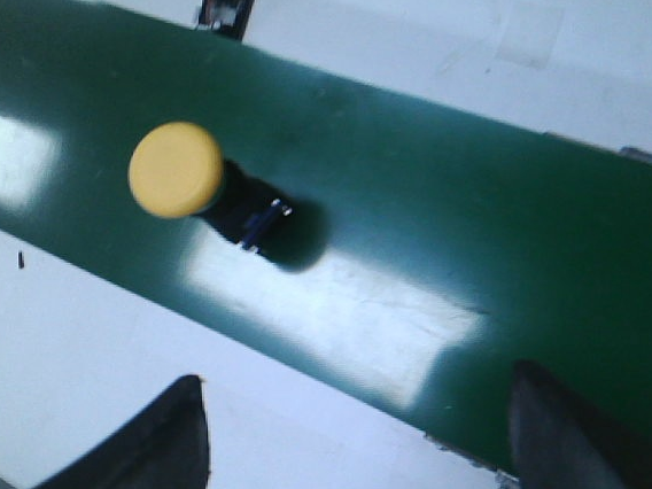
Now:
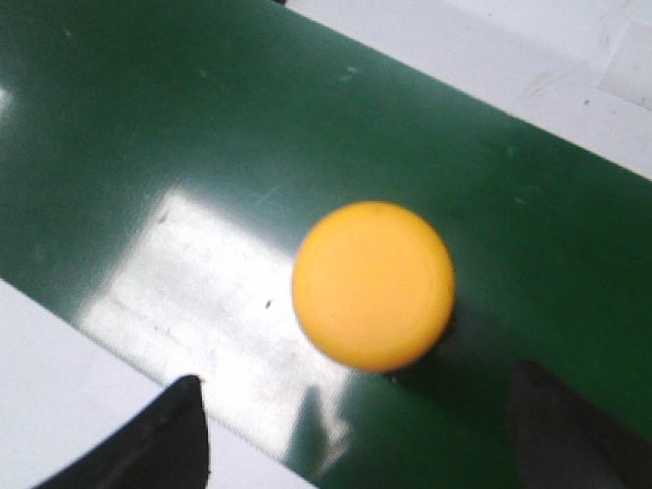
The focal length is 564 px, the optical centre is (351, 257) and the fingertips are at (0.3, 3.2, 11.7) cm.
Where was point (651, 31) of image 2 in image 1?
[532, 7]
